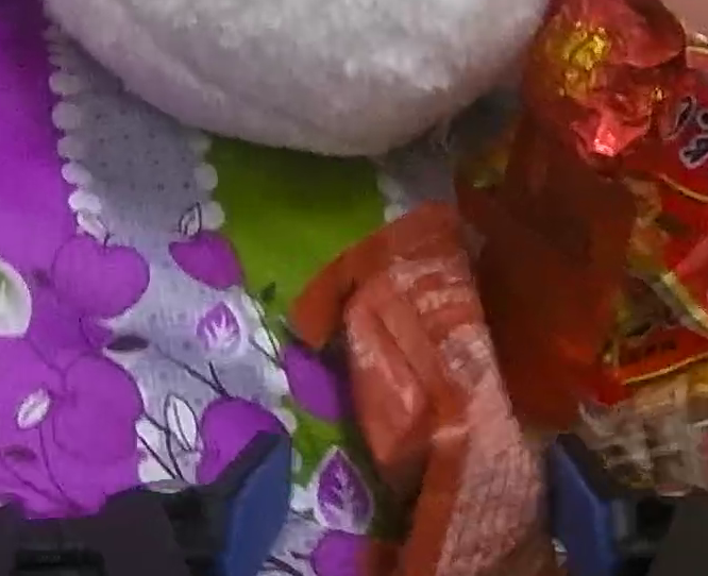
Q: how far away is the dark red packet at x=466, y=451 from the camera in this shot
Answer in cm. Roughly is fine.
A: Roughly 15 centimeters.
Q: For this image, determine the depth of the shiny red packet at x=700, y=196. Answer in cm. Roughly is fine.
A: Roughly 16 centimeters.
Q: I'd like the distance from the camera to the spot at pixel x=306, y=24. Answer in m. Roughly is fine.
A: Roughly 0.15 meters.
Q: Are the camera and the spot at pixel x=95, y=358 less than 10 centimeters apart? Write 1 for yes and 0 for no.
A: 0
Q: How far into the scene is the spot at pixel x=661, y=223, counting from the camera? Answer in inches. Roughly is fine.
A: Roughly 6 inches.
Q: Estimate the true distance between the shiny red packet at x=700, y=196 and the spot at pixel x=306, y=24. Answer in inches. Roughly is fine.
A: Roughly 4 inches.
